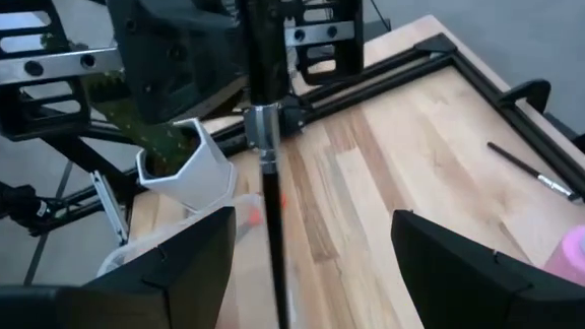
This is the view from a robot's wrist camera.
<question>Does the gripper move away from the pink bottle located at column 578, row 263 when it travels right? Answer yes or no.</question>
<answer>no</answer>
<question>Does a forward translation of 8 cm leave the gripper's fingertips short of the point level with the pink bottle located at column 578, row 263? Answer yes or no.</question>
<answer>yes</answer>
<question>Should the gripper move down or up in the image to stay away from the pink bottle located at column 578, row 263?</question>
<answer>up</answer>
